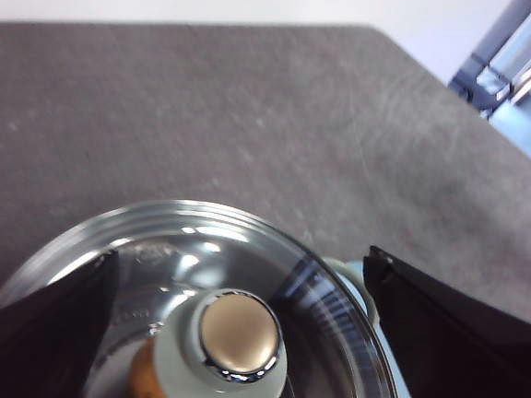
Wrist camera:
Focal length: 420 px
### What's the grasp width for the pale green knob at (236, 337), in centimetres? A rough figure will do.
4 centimetres.

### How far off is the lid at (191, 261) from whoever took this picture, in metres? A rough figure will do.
0.33 metres.

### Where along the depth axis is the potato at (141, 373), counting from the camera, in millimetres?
283 millimetres.

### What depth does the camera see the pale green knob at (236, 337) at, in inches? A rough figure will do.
8 inches.

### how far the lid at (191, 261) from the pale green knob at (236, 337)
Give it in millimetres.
135 millimetres.

